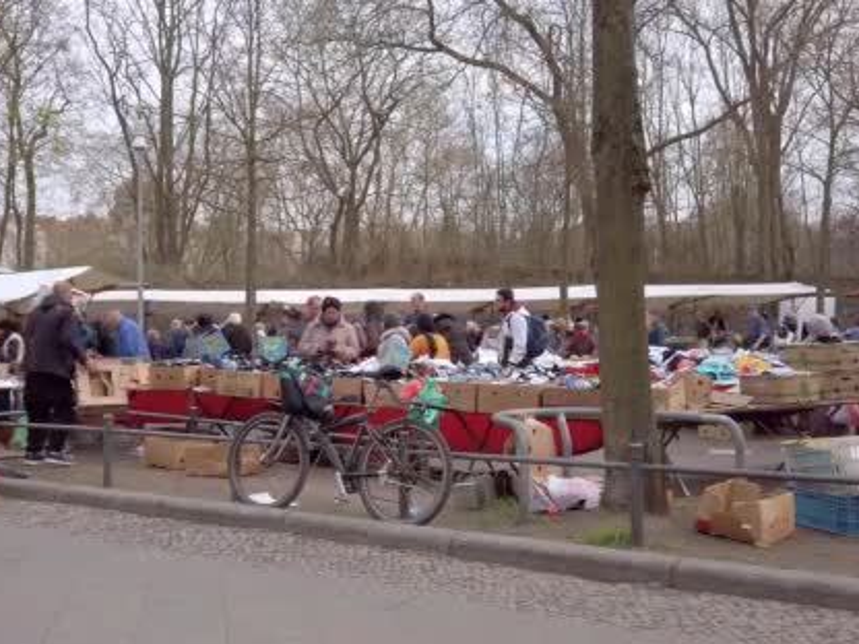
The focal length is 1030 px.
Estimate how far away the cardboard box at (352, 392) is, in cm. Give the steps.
Opposite edges: (331, 390), (369, 390)
Real size ≈ 36.5 cm
Size in pixels = 369 − 331 = 38 px
Depth = focal length × real size / size in pixels = 1030 × 36.5 / 38 = 989.3 cm
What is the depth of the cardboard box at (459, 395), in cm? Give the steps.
Opposite edges: (440, 384), (479, 384)
Real size ≈ 36.0 cm
Size in pixels = 479 − 440 = 39 px
Depth = focal length × real size / size in pixels = 1030 × 36.0 / 39 = 950.8 cm
